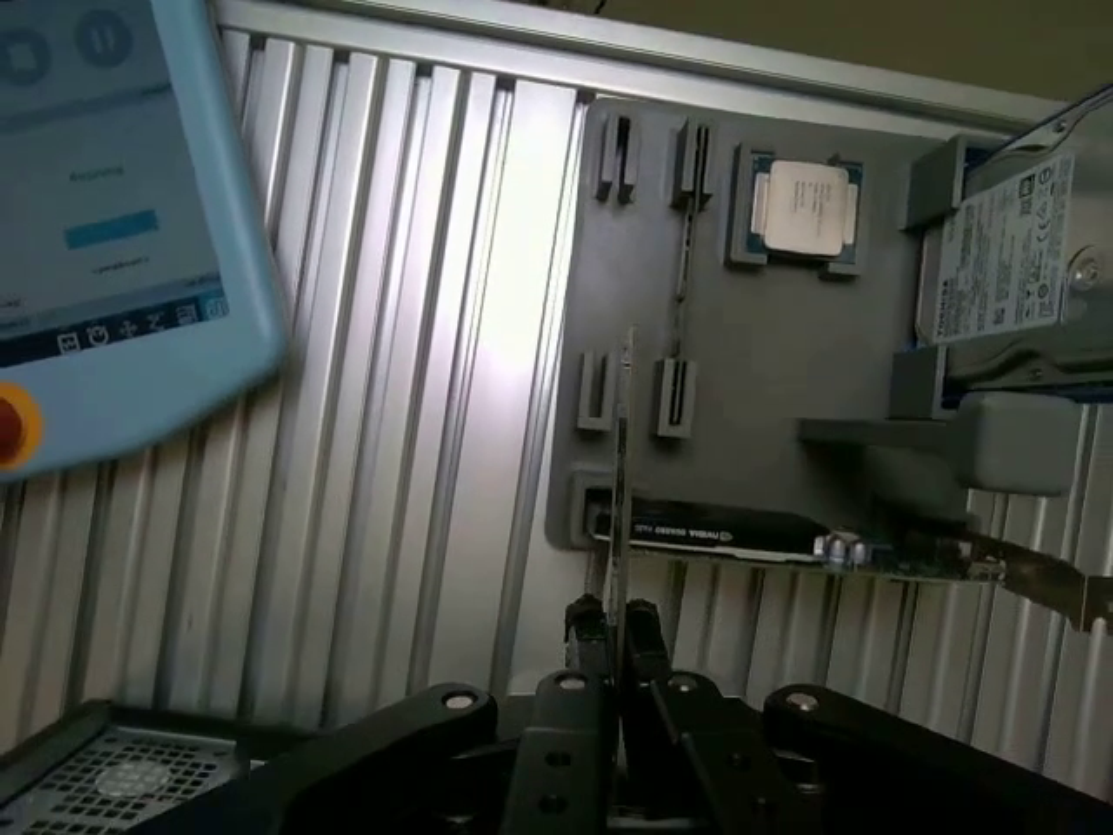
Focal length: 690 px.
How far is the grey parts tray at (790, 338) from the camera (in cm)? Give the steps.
True size ≈ 15.9 cm
Opposite edges: (566, 320), (891, 359)
Size in the image = sqrt((891 - 566)^2 + (359 - 320)^2) = 327 px
Distance = focal length * true size / size in the image = 690 * 15.9 / 327 = 33.6 cm
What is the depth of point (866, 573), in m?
0.255
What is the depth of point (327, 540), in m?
0.328
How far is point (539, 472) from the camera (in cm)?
33.3
